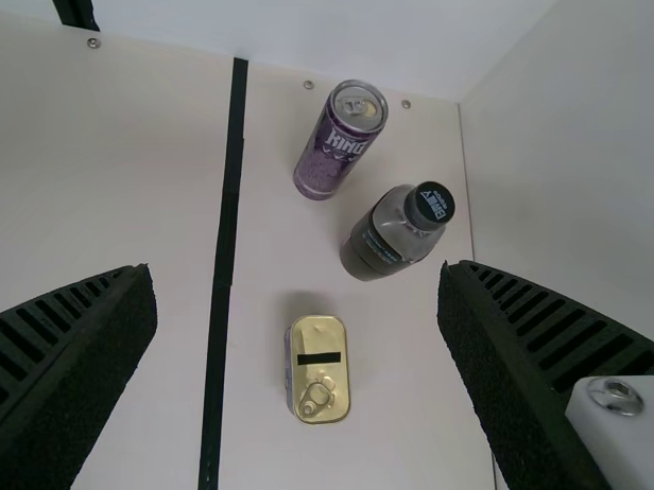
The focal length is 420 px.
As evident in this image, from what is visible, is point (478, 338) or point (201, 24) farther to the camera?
point (201, 24)

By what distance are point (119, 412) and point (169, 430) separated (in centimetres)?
4.8

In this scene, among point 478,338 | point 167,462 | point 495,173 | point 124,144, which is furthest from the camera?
point 495,173

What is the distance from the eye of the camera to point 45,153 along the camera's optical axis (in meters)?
0.428

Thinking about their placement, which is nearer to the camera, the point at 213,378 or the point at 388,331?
the point at 213,378

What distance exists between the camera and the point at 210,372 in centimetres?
41.0

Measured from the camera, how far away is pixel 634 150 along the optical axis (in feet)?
1.150

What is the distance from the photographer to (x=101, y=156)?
1.455 feet

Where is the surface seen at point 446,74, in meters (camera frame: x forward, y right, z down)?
(0.558, 0.160, -0.229)

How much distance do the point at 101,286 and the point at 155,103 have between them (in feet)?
1.465

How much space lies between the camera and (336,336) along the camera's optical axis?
410mm

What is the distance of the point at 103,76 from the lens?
47.1 cm

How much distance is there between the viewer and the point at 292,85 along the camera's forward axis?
53.9cm

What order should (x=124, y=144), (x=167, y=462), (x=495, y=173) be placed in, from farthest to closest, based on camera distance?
1. (x=495, y=173)
2. (x=124, y=144)
3. (x=167, y=462)

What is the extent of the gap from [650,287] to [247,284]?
14.23 inches

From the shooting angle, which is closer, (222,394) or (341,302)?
(222,394)

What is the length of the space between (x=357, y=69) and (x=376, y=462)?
0.473 meters

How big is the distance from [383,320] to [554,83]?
0.316 metres

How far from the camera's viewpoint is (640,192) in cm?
34.2

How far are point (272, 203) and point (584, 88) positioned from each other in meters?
0.340

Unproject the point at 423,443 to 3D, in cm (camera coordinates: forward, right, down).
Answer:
(44.8, 10.4, 21.6)

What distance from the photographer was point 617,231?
0.358m

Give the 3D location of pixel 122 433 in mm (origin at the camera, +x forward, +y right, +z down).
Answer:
(374, -186, 171)
